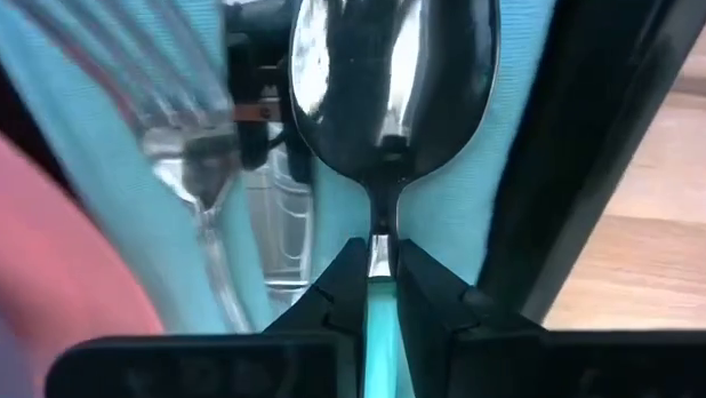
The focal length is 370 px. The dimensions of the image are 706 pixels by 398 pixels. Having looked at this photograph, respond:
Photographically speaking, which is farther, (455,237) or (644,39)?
(455,237)

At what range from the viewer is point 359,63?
84mm

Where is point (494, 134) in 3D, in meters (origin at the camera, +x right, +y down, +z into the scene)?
(0.037, -0.017, 0.096)

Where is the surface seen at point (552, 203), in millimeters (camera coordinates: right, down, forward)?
(55, 1, 101)

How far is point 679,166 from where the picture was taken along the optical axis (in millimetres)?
102

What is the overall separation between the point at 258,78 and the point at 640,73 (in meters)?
0.089

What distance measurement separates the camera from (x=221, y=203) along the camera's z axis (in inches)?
4.21

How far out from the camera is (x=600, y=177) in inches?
3.82

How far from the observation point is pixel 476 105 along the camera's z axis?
0.088 metres

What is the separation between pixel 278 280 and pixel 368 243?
3.7cm

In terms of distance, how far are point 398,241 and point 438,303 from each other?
3.6 cm

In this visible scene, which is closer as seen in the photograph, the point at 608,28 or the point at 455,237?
the point at 608,28

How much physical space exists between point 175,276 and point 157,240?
1.4 cm

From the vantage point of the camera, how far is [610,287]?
0.423ft

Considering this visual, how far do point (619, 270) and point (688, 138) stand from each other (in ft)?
0.158

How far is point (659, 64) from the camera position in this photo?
0.082 meters

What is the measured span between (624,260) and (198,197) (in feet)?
0.446

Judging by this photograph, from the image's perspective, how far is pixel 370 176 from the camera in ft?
0.315

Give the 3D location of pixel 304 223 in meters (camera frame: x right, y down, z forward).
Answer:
(-0.015, 0.007, 0.112)

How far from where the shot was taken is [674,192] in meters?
0.106
